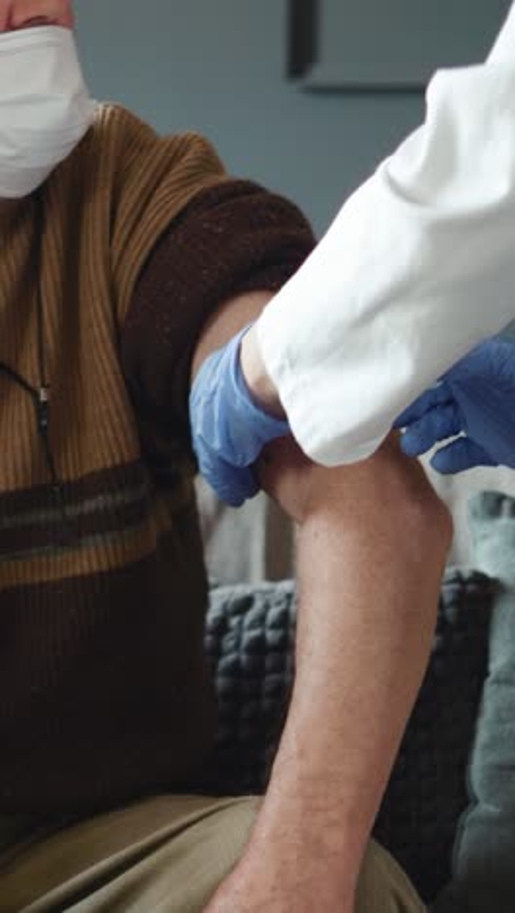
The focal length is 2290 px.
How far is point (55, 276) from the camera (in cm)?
163.9
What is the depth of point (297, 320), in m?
1.315
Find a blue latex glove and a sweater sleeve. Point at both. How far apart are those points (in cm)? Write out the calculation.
Blue latex glove: at (229, 426), depth ~ 147.9 cm
Sweater sleeve: at (199, 285), depth ~ 159.3 cm
Gap in the image plane ~ 10.2 cm
Depth gap = 159.3 - 147.9 = 11.4 cm
Distance = sqrt(gap in the image plane**2 + depth gap**2) = sqrt(10.2**2 + 11.4**2) = 15.3 cm
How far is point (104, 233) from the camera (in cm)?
164.5
